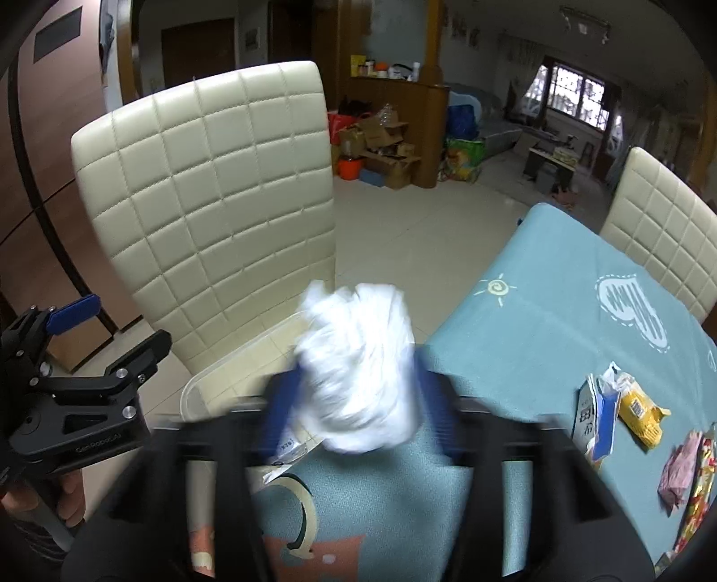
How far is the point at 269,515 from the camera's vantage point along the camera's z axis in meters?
0.117

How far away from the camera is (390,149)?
6.494 feet

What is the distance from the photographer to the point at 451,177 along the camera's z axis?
2.289 meters

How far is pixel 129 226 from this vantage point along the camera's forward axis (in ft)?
0.872

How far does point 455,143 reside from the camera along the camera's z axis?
2.100 meters

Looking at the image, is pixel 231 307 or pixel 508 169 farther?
pixel 508 169

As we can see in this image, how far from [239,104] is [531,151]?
10.482 ft

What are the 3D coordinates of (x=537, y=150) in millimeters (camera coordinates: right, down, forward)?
(2003, -1527, 2325)

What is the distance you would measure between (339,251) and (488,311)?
1.331m

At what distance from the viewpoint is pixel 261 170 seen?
0.375 m

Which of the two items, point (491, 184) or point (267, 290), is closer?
point (267, 290)

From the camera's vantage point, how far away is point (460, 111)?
6.683 feet

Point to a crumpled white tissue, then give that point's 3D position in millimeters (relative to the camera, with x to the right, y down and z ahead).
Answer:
(359,367), at (0, 33, 110)

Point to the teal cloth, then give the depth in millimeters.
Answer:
(560, 314), 230 millimeters

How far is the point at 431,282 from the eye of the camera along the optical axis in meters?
1.374

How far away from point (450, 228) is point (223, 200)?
5.279 feet

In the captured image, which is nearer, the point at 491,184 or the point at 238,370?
the point at 238,370

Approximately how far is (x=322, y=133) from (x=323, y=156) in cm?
4.1

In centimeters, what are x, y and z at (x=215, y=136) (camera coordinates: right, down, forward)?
(-19.7, -20.9, 30.4)
